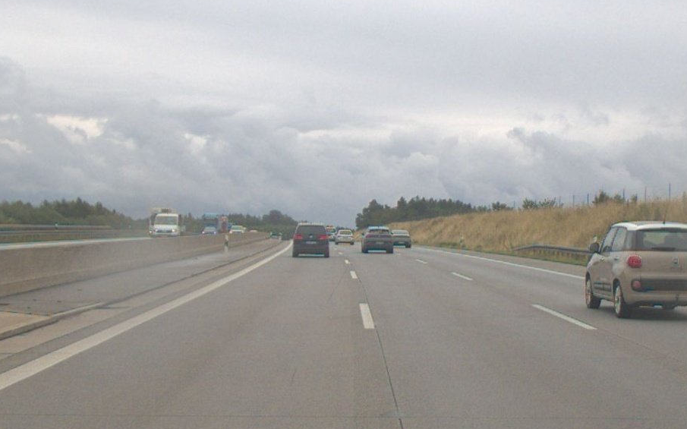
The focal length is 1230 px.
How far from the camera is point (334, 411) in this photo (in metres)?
10.3

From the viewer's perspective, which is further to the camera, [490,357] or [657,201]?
[657,201]

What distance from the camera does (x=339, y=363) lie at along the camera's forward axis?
14.0 meters

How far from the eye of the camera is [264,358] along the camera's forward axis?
14472 millimetres

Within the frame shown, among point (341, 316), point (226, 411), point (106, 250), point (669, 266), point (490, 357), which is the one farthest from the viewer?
point (106, 250)

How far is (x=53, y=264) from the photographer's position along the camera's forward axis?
28863 millimetres

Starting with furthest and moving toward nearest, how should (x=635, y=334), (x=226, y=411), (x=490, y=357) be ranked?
(x=635, y=334)
(x=490, y=357)
(x=226, y=411)

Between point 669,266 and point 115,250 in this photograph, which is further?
point 115,250

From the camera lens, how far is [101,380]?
40.4 ft

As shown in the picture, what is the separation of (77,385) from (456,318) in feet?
32.5

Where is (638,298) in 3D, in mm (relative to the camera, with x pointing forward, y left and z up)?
(20167, -4912, -1331)

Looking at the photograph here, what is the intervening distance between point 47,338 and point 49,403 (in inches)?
257

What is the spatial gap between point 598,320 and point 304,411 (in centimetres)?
1169

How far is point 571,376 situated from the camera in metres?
12.8

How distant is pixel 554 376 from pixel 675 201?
5855 centimetres

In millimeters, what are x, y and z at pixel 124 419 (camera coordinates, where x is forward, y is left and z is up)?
(9824, 1738, -1549)

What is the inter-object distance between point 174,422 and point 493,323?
35.4 ft

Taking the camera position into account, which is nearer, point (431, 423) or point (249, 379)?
point (431, 423)

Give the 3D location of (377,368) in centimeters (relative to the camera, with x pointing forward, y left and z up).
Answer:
(1338, -37, -161)

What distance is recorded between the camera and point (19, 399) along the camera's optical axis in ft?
36.0

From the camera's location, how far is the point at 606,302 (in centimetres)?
2263

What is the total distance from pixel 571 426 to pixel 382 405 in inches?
71.5

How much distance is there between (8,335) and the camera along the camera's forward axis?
1666 cm
